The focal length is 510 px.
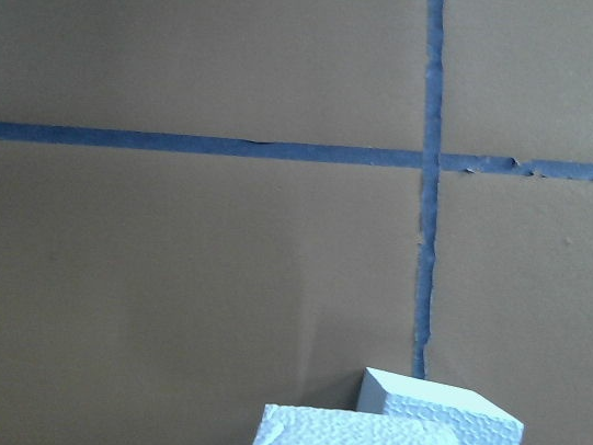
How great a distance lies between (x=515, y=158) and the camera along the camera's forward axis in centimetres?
28.6

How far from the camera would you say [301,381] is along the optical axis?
0.270 meters

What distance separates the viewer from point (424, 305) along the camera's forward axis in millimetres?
276

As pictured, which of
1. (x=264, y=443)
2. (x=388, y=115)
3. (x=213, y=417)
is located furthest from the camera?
(x=388, y=115)

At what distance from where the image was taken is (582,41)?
0.295 m

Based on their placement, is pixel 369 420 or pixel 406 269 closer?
pixel 369 420

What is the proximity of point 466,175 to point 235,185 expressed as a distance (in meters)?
0.130

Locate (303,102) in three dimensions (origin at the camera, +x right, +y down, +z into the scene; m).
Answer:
(0.004, -0.067, 0.287)

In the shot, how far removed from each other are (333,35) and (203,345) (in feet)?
0.612

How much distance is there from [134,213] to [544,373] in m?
0.240

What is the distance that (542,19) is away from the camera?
0.970ft

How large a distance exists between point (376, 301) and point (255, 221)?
0.079m

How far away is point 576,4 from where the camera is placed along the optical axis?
0.976 ft

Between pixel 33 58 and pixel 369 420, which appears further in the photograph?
pixel 33 58

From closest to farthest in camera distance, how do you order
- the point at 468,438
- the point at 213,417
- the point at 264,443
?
1. the point at 264,443
2. the point at 468,438
3. the point at 213,417

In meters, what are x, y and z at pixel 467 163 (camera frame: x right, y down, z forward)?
(0.097, -0.033, 0.285)

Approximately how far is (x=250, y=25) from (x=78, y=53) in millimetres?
96

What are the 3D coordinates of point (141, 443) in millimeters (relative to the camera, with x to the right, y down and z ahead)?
(-80, 114, 265)

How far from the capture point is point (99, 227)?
27.7cm

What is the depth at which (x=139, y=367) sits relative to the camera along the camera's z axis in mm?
269

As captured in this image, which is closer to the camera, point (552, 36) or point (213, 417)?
point (213, 417)

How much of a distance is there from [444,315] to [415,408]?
0.084m

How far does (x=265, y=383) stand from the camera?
27.0 cm
